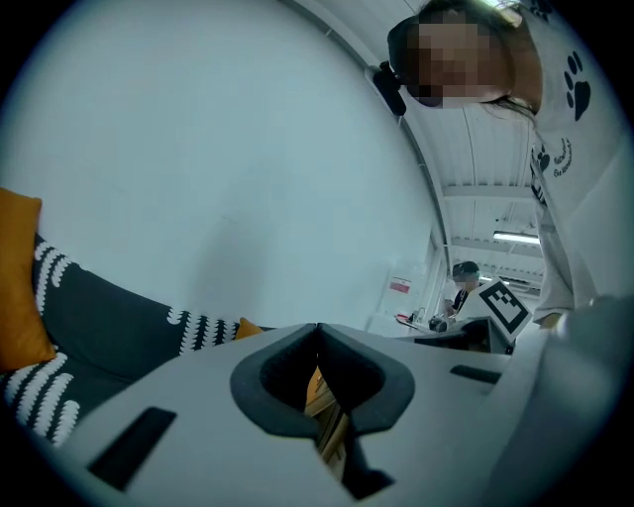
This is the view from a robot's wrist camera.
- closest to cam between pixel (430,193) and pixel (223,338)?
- Pixel (223,338).
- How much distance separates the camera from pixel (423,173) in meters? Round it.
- 1.8 metres.
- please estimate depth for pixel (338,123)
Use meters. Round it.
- 0.8 metres.
